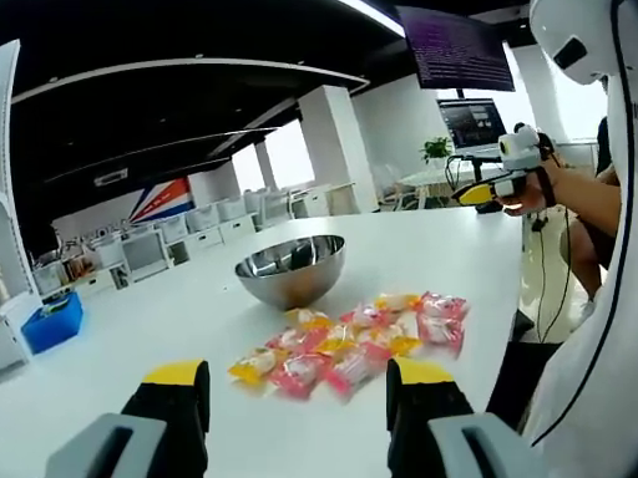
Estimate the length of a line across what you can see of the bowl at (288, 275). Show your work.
Actual size ≈ 15.5 cm
Opposite edges: (247, 288), (342, 259)
Apparent size = √((342 − 247)² + (288 − 259)²) = 99 px
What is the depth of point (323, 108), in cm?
418.7
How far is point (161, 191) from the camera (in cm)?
569.9
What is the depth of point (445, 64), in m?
0.710
